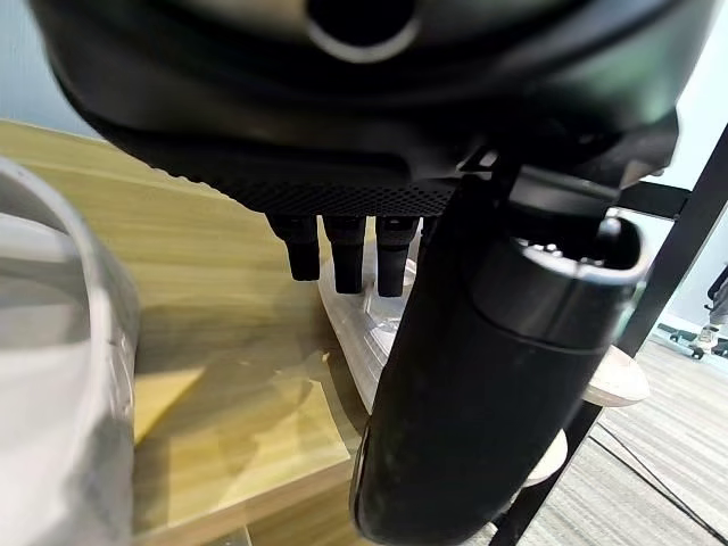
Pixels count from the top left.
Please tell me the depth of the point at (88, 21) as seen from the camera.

Roughly 0.039 m

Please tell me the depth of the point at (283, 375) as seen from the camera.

Roughly 0.164 m

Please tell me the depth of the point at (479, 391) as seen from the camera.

Roughly 0.060 m

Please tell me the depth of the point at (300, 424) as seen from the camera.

Roughly 0.143 m

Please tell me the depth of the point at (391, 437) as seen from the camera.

Roughly 0.074 m

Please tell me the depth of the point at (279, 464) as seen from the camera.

Roughly 0.125 m

